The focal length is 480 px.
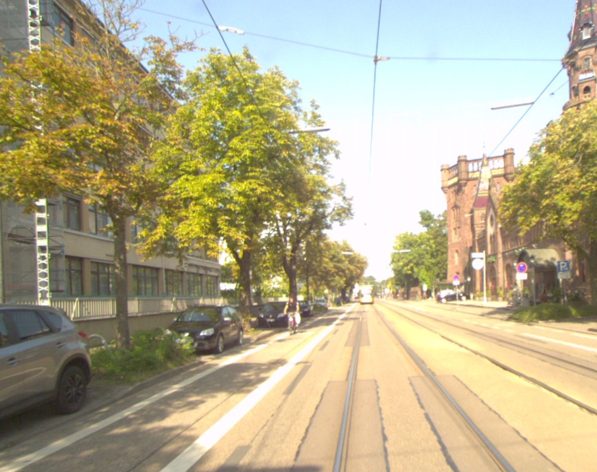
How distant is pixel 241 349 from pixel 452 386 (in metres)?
10.1

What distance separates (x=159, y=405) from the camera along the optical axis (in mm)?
8075

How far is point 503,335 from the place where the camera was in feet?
53.0

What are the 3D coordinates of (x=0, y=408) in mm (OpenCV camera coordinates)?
(-3457, 2070, 5919)

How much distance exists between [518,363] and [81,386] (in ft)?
27.7

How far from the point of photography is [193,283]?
54.0m

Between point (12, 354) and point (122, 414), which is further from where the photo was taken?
point (122, 414)

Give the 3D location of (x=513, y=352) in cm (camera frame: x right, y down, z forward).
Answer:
(567, 303, 1155)

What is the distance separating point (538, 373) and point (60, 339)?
827 cm

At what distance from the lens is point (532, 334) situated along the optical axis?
16.5 metres

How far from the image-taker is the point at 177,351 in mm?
12106

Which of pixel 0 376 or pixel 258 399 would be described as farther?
pixel 258 399

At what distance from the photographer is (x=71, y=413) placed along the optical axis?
735cm

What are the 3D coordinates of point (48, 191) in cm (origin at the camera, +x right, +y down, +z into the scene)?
(-458, -74, 987)

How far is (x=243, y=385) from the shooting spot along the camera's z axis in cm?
928

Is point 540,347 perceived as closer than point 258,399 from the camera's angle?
No

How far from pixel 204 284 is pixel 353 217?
980 inches

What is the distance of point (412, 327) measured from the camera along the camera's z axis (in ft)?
71.4

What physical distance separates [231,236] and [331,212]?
19.0 metres

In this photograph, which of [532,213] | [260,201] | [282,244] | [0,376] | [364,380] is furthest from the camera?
[282,244]

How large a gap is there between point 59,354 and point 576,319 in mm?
22424

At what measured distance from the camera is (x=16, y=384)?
626 cm

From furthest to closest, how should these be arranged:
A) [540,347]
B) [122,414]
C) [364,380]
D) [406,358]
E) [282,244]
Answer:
[282,244], [540,347], [406,358], [364,380], [122,414]
